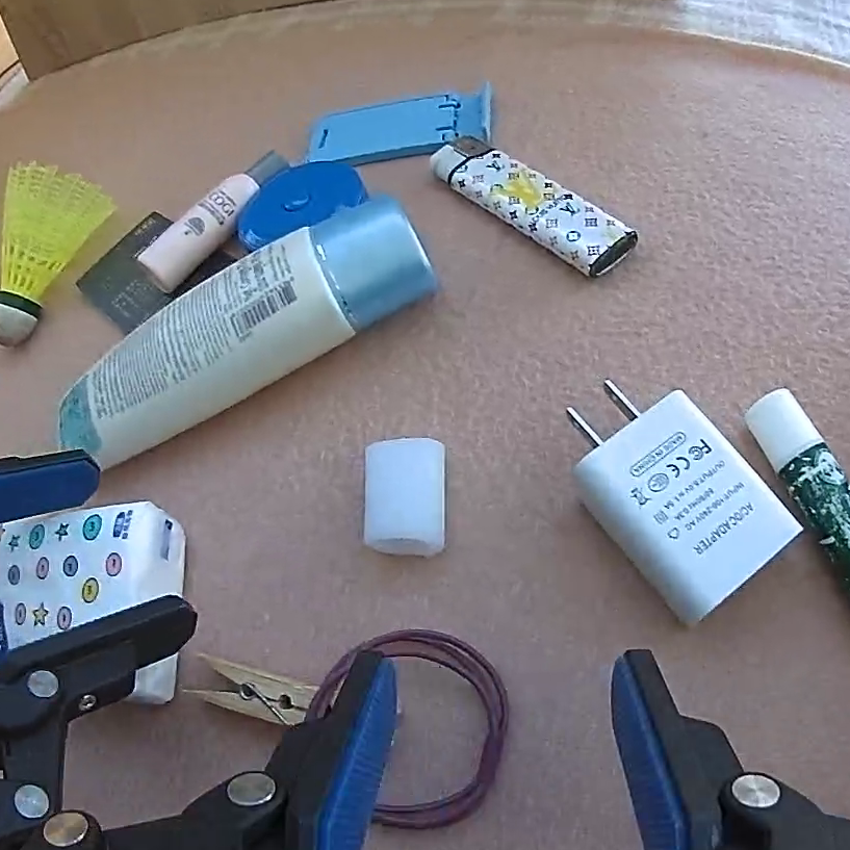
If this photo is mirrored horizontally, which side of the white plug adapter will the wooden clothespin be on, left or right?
Right
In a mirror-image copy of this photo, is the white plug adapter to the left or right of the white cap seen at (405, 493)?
Left
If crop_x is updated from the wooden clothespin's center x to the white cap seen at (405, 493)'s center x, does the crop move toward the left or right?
Right
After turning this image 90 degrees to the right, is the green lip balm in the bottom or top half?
Bottom
